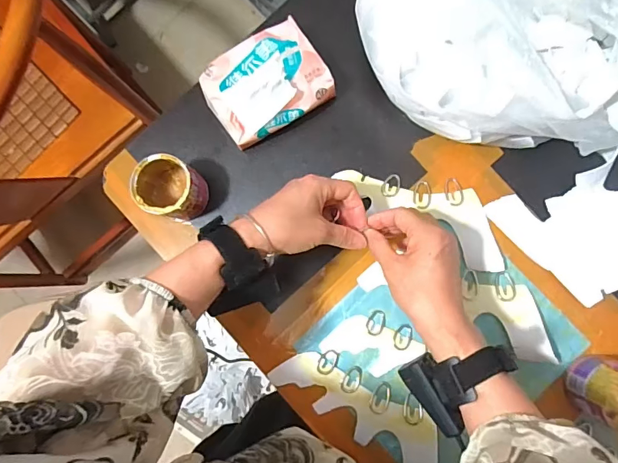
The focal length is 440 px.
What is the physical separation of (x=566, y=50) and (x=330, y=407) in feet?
1.465

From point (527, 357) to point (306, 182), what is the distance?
0.994ft

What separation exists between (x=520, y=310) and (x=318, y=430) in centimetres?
26.0

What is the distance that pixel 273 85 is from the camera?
467 millimetres

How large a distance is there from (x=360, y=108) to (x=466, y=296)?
252 mm

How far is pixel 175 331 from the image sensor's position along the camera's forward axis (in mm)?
310

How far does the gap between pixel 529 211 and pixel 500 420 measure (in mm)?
260

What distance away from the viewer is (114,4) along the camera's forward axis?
48.53 inches

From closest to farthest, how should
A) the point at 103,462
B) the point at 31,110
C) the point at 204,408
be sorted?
the point at 103,462, the point at 31,110, the point at 204,408

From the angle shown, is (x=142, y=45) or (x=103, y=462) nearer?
(x=103, y=462)

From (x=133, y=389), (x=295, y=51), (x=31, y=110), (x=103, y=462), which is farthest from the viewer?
(x=31, y=110)

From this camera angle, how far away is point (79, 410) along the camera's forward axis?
0.844 feet

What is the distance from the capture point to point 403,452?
1.577 ft

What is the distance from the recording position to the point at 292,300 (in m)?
0.505

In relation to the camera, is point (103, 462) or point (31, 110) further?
point (31, 110)

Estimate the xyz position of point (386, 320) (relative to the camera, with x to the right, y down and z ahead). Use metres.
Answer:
(0.088, 0.101, 0.497)

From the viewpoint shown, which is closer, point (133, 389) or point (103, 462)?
point (103, 462)

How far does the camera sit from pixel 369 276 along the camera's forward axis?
1.631 ft

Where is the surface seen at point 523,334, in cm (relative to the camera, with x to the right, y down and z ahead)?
(22.8, 11.0, 47.0)

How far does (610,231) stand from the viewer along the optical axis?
0.483 metres

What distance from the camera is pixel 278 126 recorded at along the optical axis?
49.9cm

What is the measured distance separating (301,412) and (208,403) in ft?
1.941

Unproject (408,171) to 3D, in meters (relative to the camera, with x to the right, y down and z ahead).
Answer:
(0.116, -0.070, 0.509)
